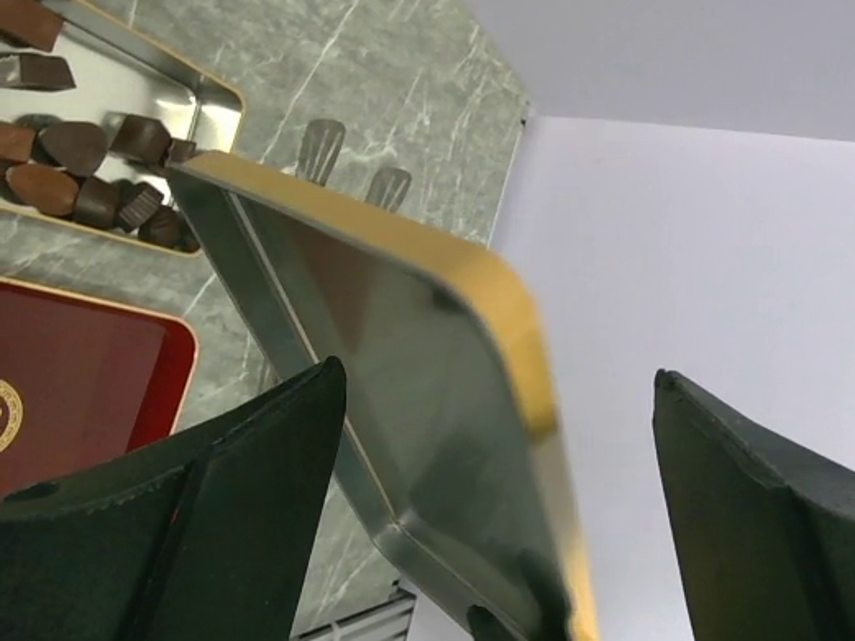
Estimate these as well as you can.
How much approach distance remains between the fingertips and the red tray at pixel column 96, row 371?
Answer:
14.7cm
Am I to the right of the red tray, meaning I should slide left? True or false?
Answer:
True
